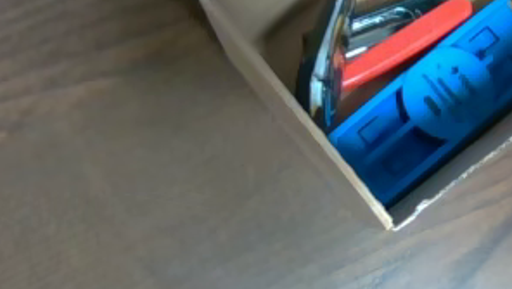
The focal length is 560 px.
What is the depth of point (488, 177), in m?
0.349
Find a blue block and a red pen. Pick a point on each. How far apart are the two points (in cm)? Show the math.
Blue block: pixel (443, 101), depth ≈ 32.2 cm
Red pen: pixel (440, 21), depth ≈ 33.2 cm
Gap across the image ≈ 4.8 cm
Depth gap = 33.2 - 32.2 = 1.0 cm
Distance = √(gap across the image² + depth gap²) = √(4.8² + 1.0²) = 4.9 cm
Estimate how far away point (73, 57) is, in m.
0.345
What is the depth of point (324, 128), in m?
0.306
